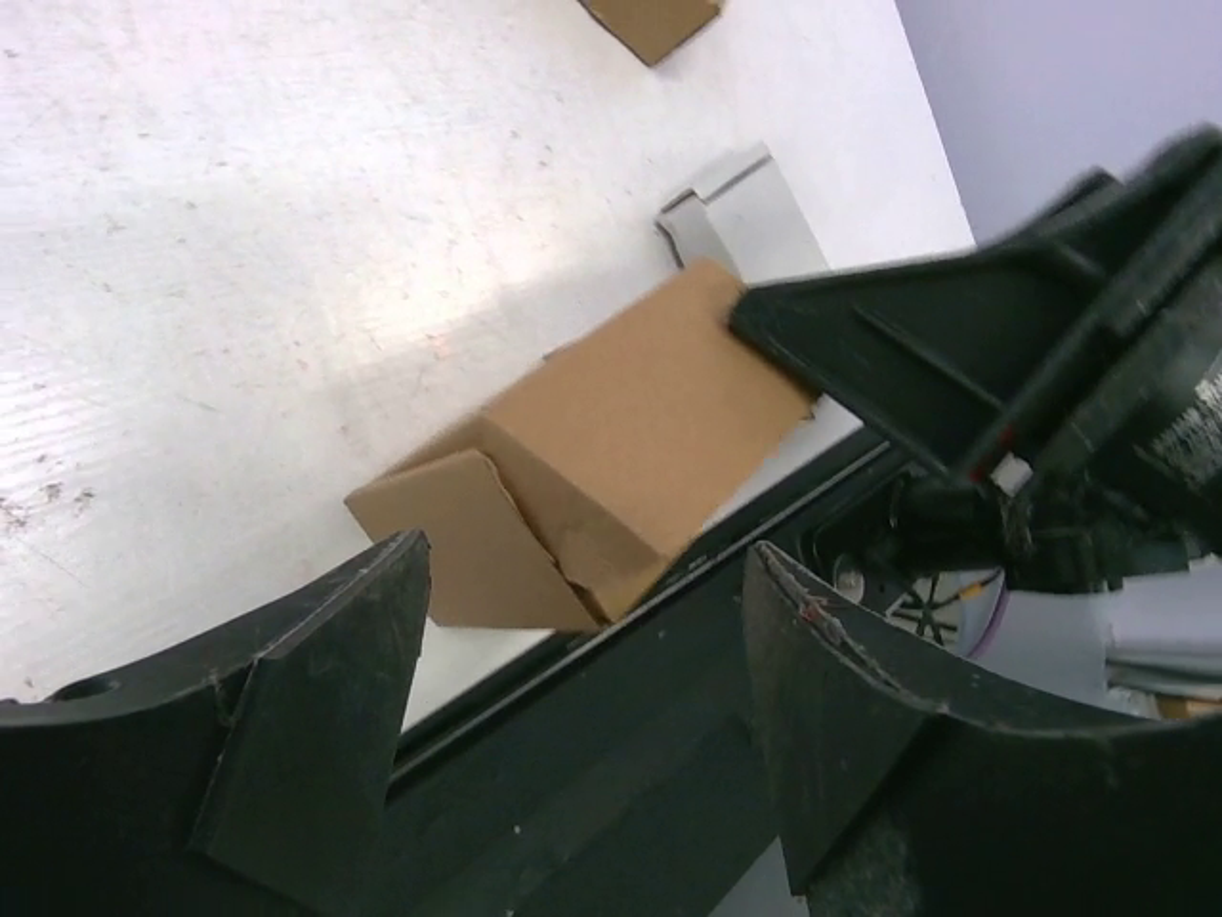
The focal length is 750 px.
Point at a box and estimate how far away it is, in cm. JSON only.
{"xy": [562, 497], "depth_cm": 18.1}
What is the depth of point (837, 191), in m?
0.502
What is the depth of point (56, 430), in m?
0.216
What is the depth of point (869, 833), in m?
0.074
